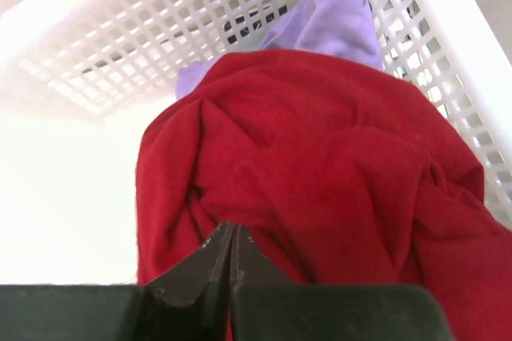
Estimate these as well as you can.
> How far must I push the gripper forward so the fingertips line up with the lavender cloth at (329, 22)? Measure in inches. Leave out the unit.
5.5
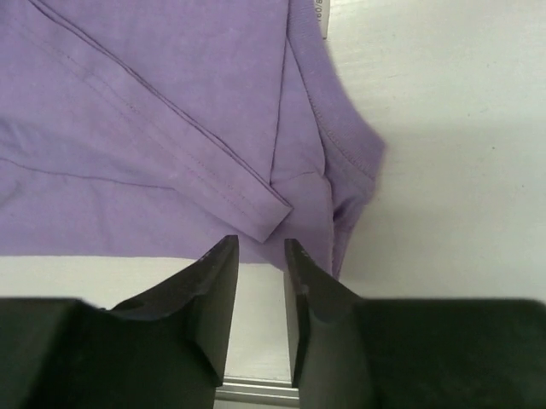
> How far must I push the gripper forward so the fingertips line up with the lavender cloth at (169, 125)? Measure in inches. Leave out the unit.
3.0
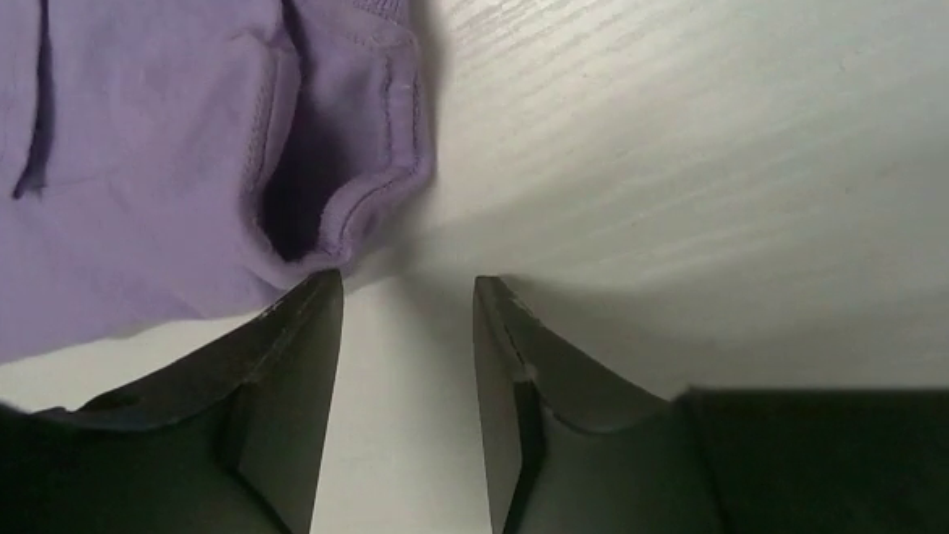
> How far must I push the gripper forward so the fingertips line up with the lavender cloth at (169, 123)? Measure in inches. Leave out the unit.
2.0
